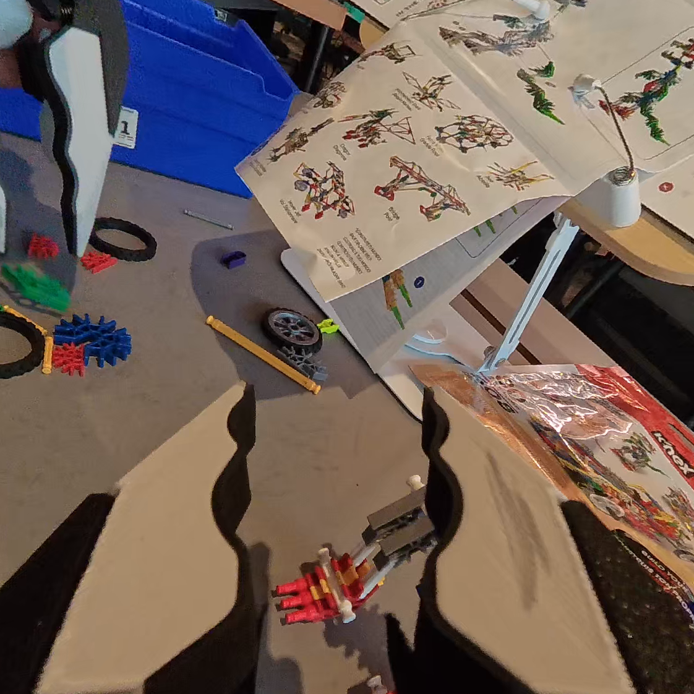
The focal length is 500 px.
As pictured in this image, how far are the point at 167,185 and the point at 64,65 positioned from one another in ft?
0.70

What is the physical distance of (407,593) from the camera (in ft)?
0.75

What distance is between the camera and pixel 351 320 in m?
0.34

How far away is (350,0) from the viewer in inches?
17.50

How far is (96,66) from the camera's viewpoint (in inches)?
10.76

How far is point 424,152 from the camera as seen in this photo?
0.957 feet

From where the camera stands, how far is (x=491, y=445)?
0.11 m

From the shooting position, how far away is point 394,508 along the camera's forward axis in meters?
0.18

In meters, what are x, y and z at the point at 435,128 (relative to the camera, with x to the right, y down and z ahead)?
(0.049, -0.113, 0.302)

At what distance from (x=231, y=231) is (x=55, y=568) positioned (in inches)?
16.13

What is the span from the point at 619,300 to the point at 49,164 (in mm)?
1416

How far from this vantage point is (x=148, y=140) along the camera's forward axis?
18.13 inches

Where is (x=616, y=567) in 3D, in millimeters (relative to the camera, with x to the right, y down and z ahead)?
(43, 35, 74)

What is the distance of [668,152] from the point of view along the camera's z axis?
0.30 m

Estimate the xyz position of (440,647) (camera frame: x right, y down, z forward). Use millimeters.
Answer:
(14, 44, 65)
